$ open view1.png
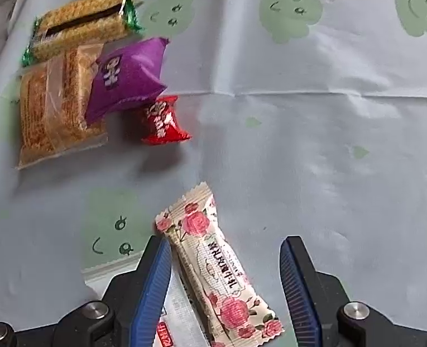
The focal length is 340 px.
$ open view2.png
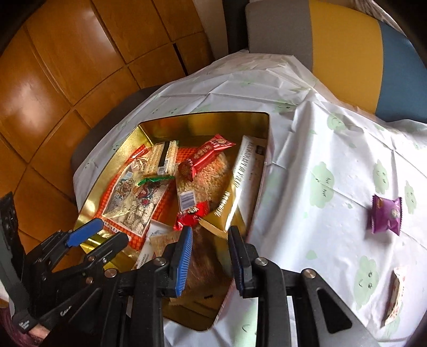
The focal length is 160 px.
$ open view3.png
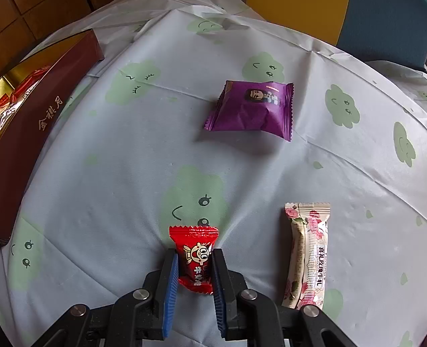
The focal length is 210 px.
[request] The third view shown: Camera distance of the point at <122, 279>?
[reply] about 0.108 metres
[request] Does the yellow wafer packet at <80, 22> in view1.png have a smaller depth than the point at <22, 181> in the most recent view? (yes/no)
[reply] no
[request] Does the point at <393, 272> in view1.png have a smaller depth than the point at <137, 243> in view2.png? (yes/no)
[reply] yes
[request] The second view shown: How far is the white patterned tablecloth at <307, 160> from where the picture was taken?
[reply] about 0.194 metres
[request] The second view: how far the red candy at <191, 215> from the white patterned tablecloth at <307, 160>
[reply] about 0.167 metres
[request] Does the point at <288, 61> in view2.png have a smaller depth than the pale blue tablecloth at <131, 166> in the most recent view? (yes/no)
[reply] no
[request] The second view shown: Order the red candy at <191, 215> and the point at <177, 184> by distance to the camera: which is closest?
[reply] the red candy at <191, 215>
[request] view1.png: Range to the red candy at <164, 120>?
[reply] about 0.186 metres
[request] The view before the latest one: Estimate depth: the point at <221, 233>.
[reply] about 0.138 metres
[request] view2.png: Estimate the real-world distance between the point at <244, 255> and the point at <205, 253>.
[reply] about 0.085 metres
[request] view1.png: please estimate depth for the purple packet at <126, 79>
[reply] about 0.186 metres
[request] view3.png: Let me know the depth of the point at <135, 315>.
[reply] about 0.057 metres
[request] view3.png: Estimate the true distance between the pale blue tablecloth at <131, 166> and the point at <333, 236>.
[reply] about 0.154 metres
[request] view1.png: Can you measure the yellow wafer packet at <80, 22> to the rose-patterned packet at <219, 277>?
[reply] about 0.213 metres
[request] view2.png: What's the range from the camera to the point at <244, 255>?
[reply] about 0.081 metres
